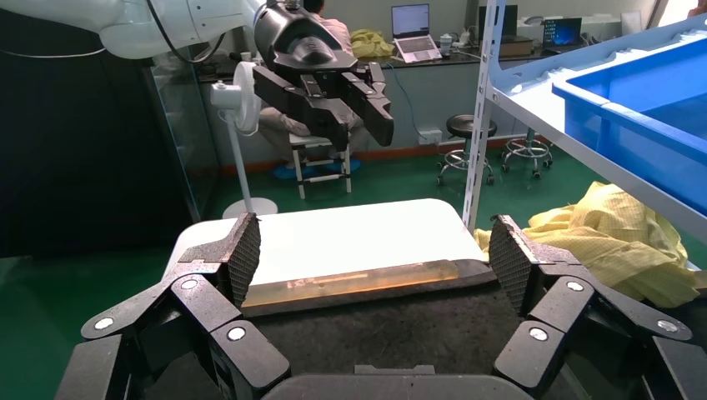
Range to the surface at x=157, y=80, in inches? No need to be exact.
Estimated at 61 inches.
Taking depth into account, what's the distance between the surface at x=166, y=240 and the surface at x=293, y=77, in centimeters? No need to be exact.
About 186 centimeters apart.
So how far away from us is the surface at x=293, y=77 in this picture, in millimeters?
That's 320 millimeters.
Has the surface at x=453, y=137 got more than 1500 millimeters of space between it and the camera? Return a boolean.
true
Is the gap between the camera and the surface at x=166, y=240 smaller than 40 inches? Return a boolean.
false
